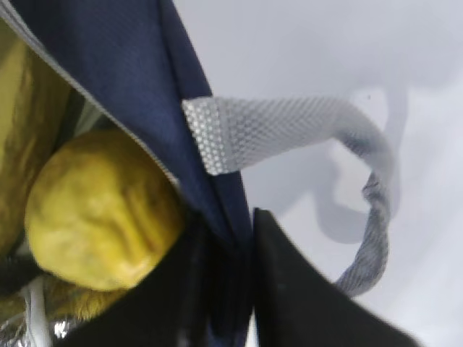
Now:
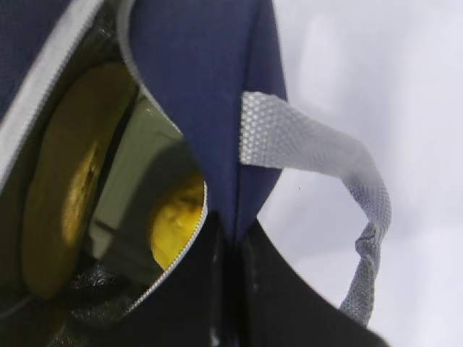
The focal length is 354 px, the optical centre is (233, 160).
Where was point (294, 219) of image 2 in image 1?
out of view
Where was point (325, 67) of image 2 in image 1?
out of view
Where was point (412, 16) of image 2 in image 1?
out of view
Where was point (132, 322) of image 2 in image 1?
on the gripper
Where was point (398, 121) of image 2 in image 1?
out of view
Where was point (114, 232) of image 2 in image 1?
out of view
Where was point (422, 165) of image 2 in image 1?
out of view
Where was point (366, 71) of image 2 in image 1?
out of view
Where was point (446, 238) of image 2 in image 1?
out of view
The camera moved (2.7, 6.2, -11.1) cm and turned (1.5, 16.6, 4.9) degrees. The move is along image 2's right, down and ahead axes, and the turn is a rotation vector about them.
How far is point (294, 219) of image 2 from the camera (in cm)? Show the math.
Same point in image 1: out of view, so can't triangulate
Estimated depth ≈ 32.2 cm
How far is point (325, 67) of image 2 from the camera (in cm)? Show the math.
Same point in image 1: out of view, so can't triangulate
Estimated depth ≈ 32.7 cm
